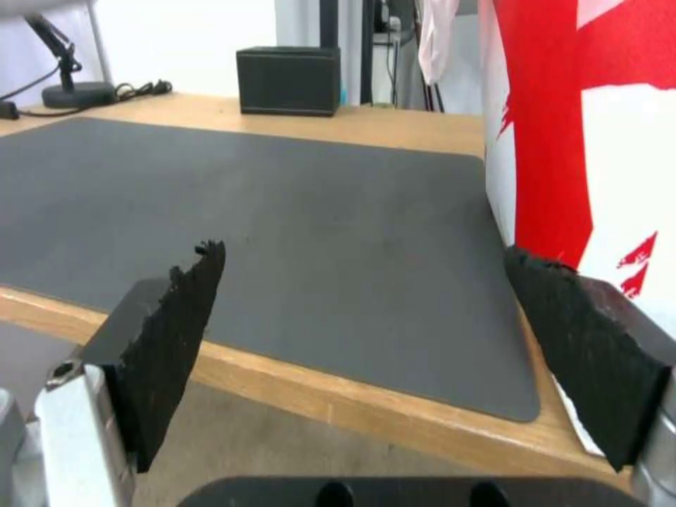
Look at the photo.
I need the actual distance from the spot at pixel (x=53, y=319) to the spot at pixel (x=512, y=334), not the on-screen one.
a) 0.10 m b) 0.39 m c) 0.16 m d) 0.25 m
b)
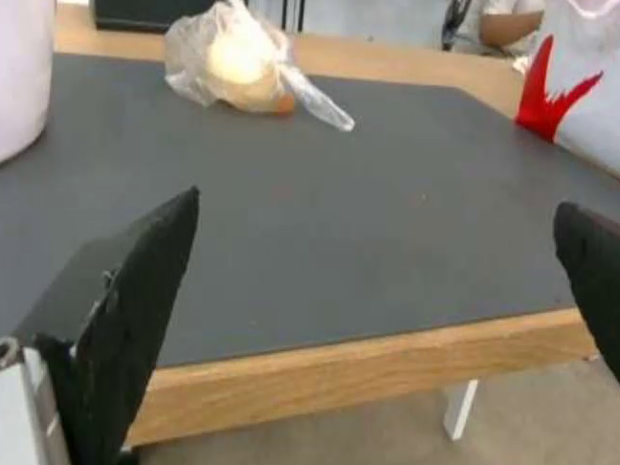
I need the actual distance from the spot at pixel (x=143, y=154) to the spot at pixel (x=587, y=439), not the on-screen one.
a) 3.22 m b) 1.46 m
b)
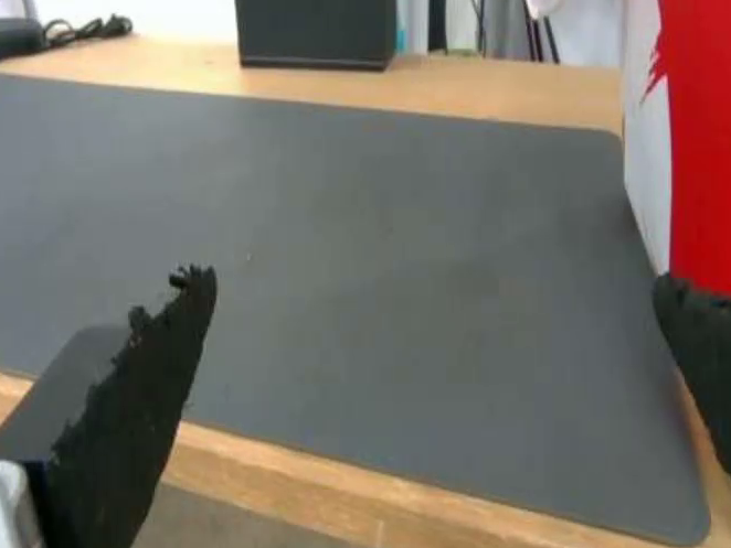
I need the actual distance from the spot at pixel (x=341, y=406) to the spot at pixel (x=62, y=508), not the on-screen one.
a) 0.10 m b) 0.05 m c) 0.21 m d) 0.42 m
c)
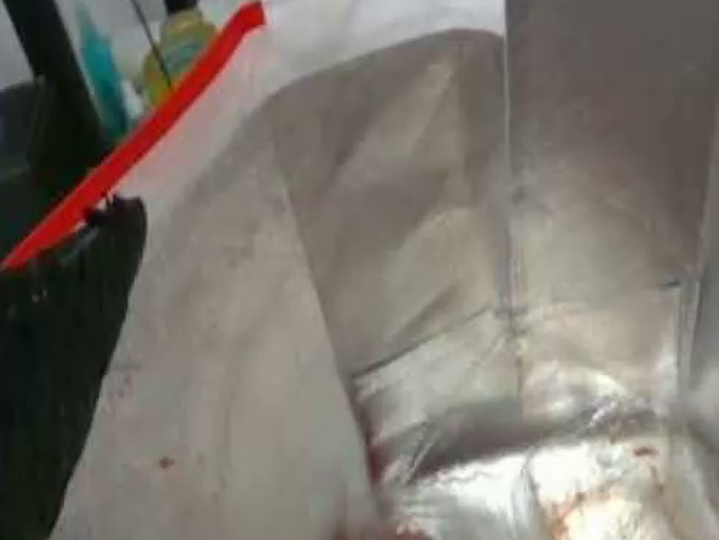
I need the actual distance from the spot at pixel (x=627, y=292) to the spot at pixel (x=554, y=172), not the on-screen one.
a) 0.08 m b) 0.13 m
a)
